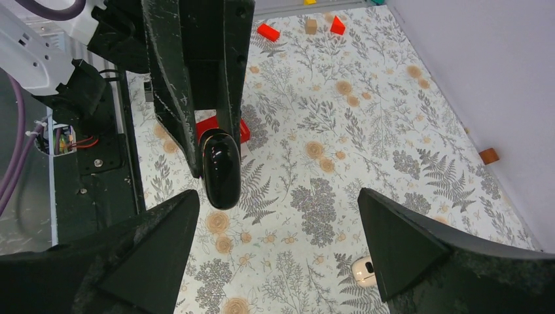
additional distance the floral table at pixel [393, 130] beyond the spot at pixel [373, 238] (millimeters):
500
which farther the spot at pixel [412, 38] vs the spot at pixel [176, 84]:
spot at pixel [412, 38]
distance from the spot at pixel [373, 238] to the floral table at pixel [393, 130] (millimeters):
551
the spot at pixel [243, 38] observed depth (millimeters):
204
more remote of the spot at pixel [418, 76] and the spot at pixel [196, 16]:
spot at pixel [418, 76]
